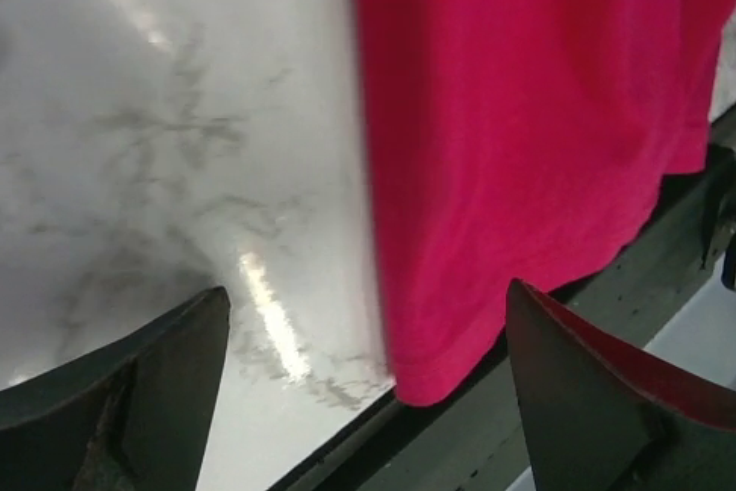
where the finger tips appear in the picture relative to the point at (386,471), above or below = above
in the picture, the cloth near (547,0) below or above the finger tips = above
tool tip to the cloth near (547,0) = 10.1 cm
